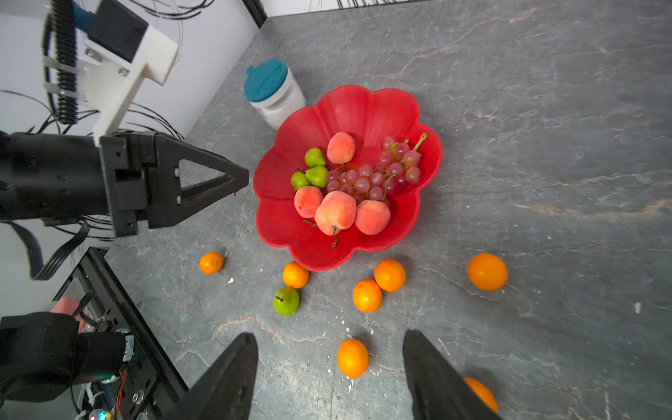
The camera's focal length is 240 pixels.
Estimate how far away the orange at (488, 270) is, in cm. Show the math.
Actual size ≈ 3.2 cm
Edge pixels: (477, 287), (497, 257)
Size in pixels = sqrt((497 - 477)^2 + (287 - 257)^2) = 36 px
Distance from the camera = focal length * actual size / size in pixels = 240 * 3.2 / 36 = 21.3 cm
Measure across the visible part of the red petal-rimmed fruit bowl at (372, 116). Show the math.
Actual size ≈ 24.3 cm
Edge pixels: (257, 229), (430, 128)
Size in pixels = sqrt((430 - 257)^2 + (229 - 128)^2) = 200 px
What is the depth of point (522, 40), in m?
0.324
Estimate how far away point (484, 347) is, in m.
0.218
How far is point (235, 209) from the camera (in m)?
0.418
